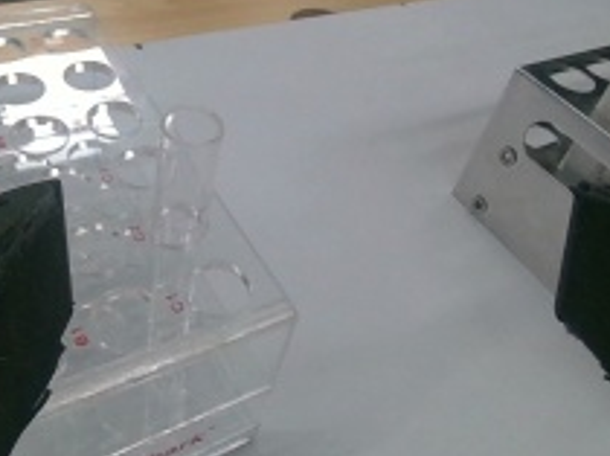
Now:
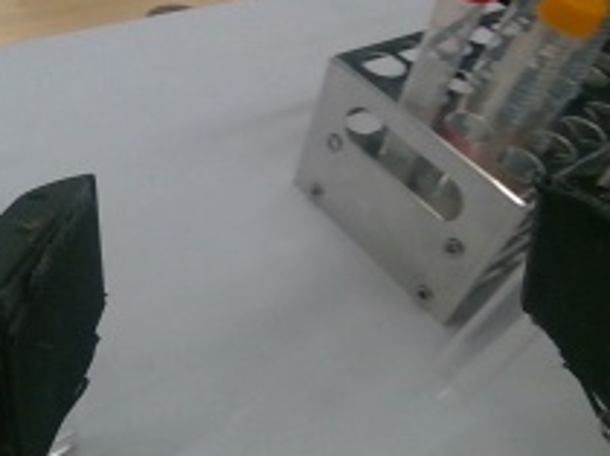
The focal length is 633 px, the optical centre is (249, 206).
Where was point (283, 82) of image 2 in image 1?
[434, 92]
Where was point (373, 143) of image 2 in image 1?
[550, 159]
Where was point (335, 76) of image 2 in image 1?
[519, 88]
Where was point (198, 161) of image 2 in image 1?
[356, 165]
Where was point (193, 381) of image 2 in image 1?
[363, 387]
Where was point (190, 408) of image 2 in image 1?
[362, 413]
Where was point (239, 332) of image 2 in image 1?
[406, 342]
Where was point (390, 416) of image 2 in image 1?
[567, 445]
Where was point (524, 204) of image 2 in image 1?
out of view
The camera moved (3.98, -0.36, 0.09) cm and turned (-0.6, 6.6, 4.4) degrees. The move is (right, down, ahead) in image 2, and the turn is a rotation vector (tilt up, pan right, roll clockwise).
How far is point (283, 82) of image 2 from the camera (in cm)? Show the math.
In image 1: (434, 92)
Lens distortion: small
Corrected for the turn = (434, 92) rotated by (0.6, -6.6, -4.4) degrees = (348, 77)
Disparity in x = 348 - 283 = 65 px
Pixels from centre = 348 - 249 = 99 px
Depth = (focal length * move right - pixels from centre * move ahead) / disparity = (633 * 3.98 - 99 * 0.09) / 65 = (2519.34 - 8.91) / 65 = 2510.43 / 65 = 38.6 cm
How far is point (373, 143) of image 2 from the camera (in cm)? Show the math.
In image 1: (550, 159)
Lens distortion: small
Corrected for the turn = (550, 159) rotated by (0.6, -6.6, -4.4) degrees = (461, 135)
Disparity in x = 461 - 373 = 88 px
Pixels from centre = 461 - 249 = 212 px
Depth = (focal length * move right - pixels from centre * move ahead) / disparity = (633 * 3.98 - 212 * 0.09) / 88 = (2519.34 - 19.08) / 88 = 2500.26 / 88 = 28.4 cm
